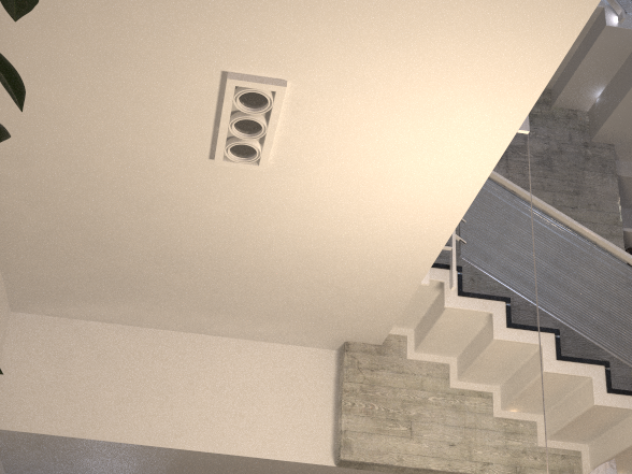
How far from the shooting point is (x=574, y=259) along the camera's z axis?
19.5 ft

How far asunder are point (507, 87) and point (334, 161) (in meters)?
0.91

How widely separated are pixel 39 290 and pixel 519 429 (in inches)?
128

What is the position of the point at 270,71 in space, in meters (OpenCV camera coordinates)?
(-0.19, -0.69, 4.04)

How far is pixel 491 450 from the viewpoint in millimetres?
6185

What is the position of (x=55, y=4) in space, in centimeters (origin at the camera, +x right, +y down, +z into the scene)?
(-102, -90, 374)

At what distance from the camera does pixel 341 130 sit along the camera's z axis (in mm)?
4375

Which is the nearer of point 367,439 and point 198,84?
point 198,84

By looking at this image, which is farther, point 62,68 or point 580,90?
point 580,90

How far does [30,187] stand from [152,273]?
1.04 metres

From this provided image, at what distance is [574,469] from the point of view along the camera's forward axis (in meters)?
6.23

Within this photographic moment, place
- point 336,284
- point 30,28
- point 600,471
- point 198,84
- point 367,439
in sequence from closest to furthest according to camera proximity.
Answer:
point 600,471 → point 30,28 → point 198,84 → point 336,284 → point 367,439

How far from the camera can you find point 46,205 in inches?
198

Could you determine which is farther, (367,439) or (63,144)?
(367,439)

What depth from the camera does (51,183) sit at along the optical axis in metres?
4.85

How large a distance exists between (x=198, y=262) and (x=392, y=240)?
1.15 meters

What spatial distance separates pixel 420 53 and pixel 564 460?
3.42 meters

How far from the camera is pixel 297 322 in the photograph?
6176 mm

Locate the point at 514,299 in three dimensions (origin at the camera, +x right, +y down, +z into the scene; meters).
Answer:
(1.39, 0.44, 6.78)

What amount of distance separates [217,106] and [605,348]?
284cm

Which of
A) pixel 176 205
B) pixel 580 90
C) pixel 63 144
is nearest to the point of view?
pixel 63 144

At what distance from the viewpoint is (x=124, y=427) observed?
5987mm

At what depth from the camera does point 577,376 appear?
5.76 m
